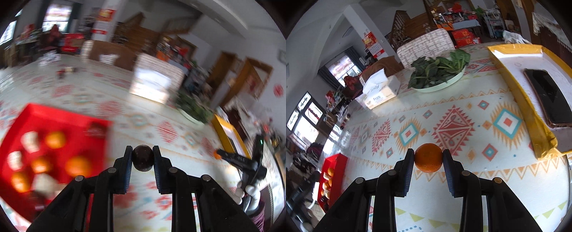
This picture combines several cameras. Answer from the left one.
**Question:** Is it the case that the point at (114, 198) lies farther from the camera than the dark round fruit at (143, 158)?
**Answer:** yes

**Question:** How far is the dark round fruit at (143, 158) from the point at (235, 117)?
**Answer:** ~189.3 cm

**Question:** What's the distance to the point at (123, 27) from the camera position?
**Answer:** ~265.3 cm

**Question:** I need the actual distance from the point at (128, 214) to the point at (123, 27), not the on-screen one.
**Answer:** ~414.4 cm

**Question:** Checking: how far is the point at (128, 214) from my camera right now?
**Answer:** ~13.2 cm

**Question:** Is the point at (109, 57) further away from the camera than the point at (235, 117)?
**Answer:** no

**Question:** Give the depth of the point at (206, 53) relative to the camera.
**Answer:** ~355.3 cm

